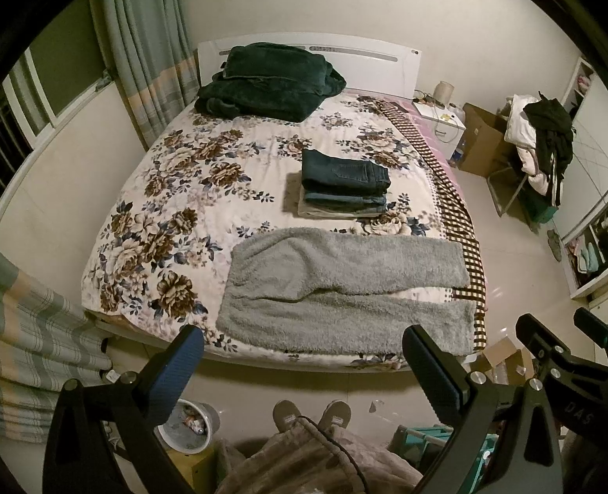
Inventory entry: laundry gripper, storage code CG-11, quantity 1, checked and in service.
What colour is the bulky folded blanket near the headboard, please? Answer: Dark green
Next: depth of the dark green blanket at pixel [265, 81] minus depth of the gray fuzzy pants at pixel [339, 287]. Measure in meters. Answer in a sentence. Answer: The distance from the camera to the dark green blanket at pixel [265, 81] minus the distance to the gray fuzzy pants at pixel [339, 287] comes out to 0.480 m.
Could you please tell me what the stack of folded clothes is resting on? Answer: The bed
How far into the scene is the bed at pixel [151, 209], counting from the camera (meters)? Answer in a sentence. Answer: The z-distance from the camera to the bed at pixel [151, 209] is 0.912 m.
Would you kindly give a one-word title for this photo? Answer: Bedroom
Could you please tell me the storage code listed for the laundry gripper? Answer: CG-11
